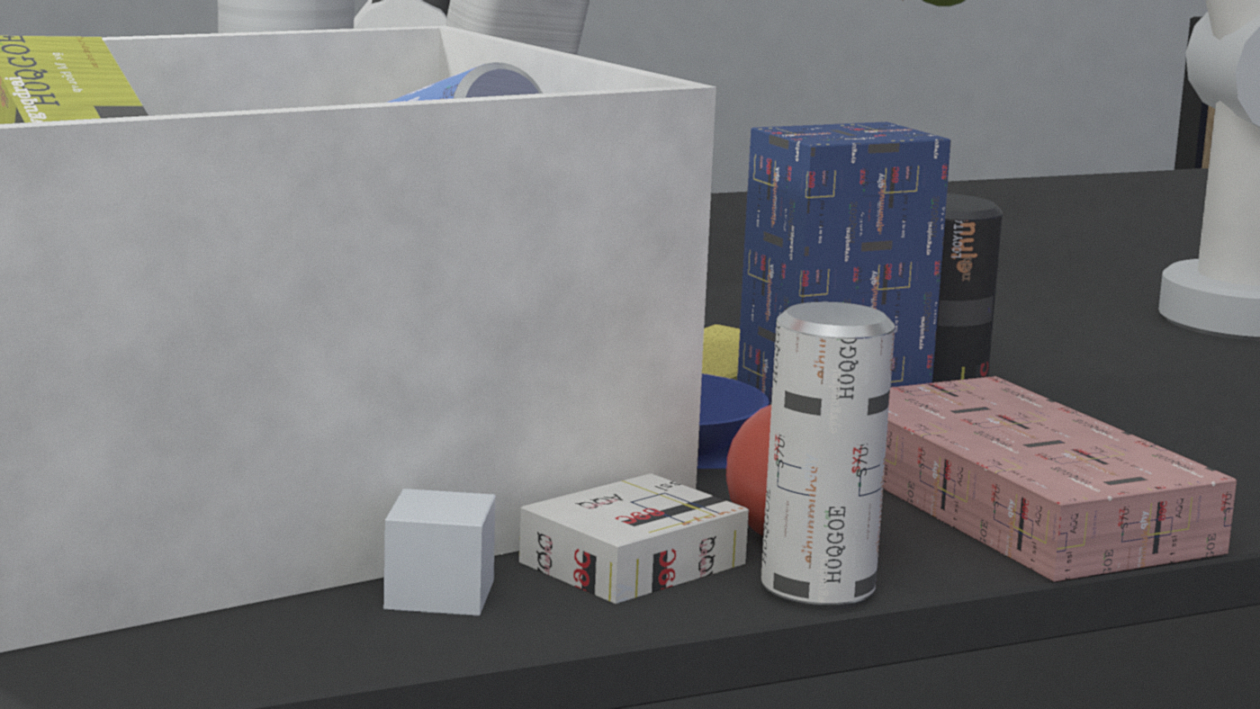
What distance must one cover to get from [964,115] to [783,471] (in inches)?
142.82

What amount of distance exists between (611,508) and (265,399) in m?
0.178

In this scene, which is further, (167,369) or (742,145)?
(742,145)

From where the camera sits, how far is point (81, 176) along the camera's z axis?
877mm

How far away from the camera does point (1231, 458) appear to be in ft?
4.090

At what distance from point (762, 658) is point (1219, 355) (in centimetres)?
62.4

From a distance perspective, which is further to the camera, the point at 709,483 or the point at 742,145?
the point at 742,145

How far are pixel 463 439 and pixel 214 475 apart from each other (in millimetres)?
126

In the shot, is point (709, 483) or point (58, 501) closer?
point (58, 501)

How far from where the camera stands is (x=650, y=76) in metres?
1.080

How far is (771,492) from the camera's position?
99.2cm

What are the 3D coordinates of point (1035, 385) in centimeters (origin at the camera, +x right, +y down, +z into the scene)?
(25.9, 2.0, 138.3)

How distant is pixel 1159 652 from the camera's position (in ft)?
8.953

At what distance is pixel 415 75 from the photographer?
1.242 meters

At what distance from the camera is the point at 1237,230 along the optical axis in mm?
1528

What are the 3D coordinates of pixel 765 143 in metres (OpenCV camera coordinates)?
(0.076, -0.119, 1.221)

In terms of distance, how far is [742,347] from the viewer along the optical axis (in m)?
1.263

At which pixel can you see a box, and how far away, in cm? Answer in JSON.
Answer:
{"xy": [1049, 480], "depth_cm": 105.9}
